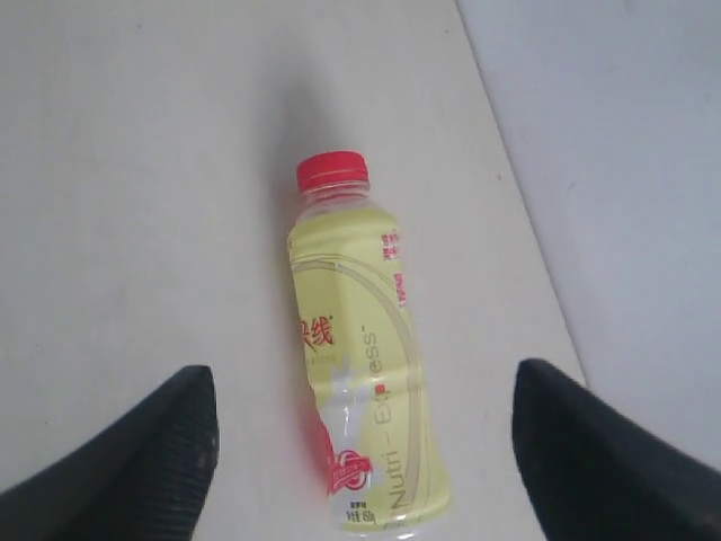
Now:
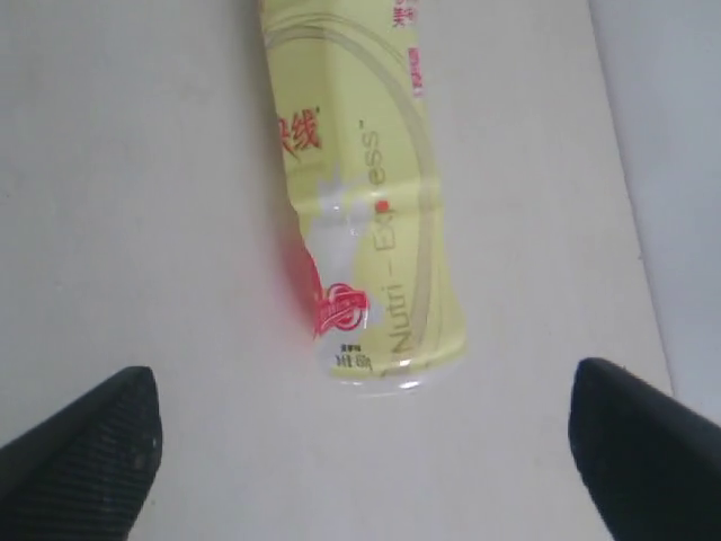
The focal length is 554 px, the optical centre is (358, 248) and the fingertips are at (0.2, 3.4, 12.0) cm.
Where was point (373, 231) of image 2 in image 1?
[374, 408]
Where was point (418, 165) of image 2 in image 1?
[406, 356]
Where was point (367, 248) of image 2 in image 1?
[370, 422]
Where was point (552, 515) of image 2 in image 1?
out of view
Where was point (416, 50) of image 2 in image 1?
[399, 274]
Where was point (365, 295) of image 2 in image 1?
[369, 460]
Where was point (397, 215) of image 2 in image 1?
[391, 396]
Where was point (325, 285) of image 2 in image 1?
[336, 451]
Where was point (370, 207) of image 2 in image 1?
[371, 390]
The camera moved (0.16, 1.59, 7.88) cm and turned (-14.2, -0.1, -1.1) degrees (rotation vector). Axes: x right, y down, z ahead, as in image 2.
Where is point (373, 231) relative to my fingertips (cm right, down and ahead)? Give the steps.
Match in image 1: (374, 408)
Lens distortion: small
Corrected for the turn = (374, 408) rotated by (14.2, 0.1, 1.1) degrees = (373, 267)
Parallax in y = 267 - 231 = 36 px
Pixels from centre = 267 - 248 = 19 px
Depth = (focal length * move down - pixels from centre * move ahead) / parallax = (554 * 1.59 - 19 * 7.88) / 36 = (880.86 - 149.72) / 36 = 731.14 / 36 = 20.3 cm
Right of the camera = (x - centre x) * depth / focal length = (373 - 358) * 20.3 / 554 = 0.5 cm
Down from the camera = (y - centre y) * depth / focal length = (231 - 248) * 20.3 / 554 = -0.6 cm
Offset = (right, down, depth) - fingertips = (0.5, -0.6, 20.3) - (0.2, 3.4, 12.0) = (0.3, -4.0, 8.3) cm
Would the fingertips close on that exact spot? no
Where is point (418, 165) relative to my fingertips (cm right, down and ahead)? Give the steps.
Match in image 1: (406, 356)
Lens distortion: small
Corrected for the turn = (406, 356) rotated by (14.2, 0.1, 1.1) degrees = (405, 218)
Parallax in y = 218 - 165 = 53 px
Pixels from centre = 218 - 248 = -30 px
Depth = (focal length * move down - pixels from centre * move ahead) / parallax = (554 * 1.59 - (-30) * 7.88) / 53 = (880.86 - (-236.4)) / 53 = 1117.26 / 53 = 21.1 cm
Right of the camera = (x - centre x) * depth / focal length = (418 - 358) * 21.1 / 554 = 2.3 cm
Down from the camera = (y - centre y) * depth / focal length = (165 - 248) * 21.1 / 554 = -3.2 cm
Offset = (right, down, depth) - fingertips = (2.3, -3.2, 21.1) - (0.2, 3.4, 12.0) = (2.1, -6.6, 9.1) cm
Would the fingertips close on that exact spot? no
